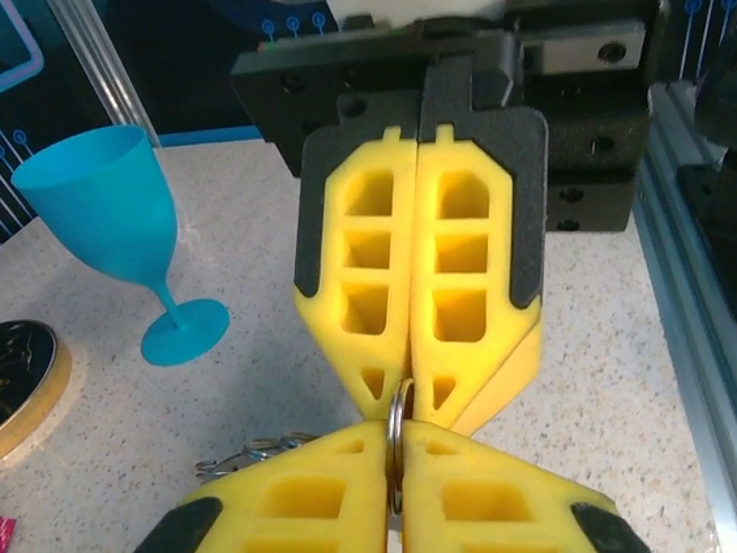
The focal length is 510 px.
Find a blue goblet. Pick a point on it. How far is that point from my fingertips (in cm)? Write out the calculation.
Where the fingertips would meet: at (395, 449), depth: about 9.3 cm
Blue goblet: at (97, 188), depth: about 29.7 cm
Ahead = object depth - fingertip depth = 29.7 - 9.3 = 20.4 cm
Right of the fingertips: about -17.3 cm
Down from the fingertips: about -7.8 cm
Distance = sqrt(ahead^2 + right^2 + down^2) = sqrt(20.4^2 + (-17.3)^2 + (-7.8)^2) = 27.9 cm
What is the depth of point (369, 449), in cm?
7.8
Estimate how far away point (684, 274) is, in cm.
37.7
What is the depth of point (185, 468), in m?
0.32
